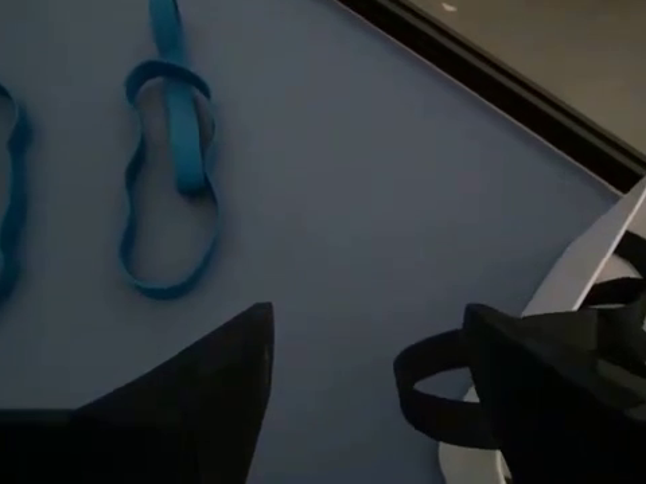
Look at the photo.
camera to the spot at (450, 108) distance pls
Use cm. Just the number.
30.9
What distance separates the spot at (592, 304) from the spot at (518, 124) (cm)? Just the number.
14.1
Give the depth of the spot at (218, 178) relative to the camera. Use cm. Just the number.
26.3
